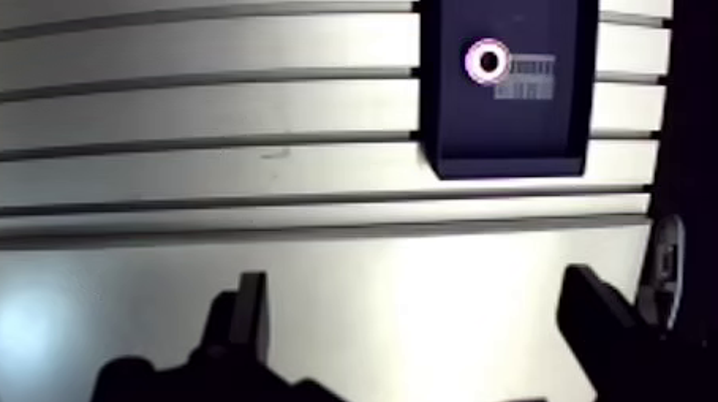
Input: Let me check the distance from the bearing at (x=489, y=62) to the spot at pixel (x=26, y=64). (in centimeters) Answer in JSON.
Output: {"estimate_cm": 35.8}
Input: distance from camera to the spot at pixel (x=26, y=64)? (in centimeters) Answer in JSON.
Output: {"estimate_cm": 41.2}
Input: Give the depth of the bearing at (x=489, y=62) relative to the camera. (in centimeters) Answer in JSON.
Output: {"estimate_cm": 44.7}
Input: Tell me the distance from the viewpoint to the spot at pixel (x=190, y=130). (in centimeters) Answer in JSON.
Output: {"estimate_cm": 44.9}
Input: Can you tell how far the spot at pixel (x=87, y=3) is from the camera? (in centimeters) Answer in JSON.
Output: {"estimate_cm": 40.3}
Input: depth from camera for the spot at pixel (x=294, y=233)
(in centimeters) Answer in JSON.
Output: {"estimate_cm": 48.7}
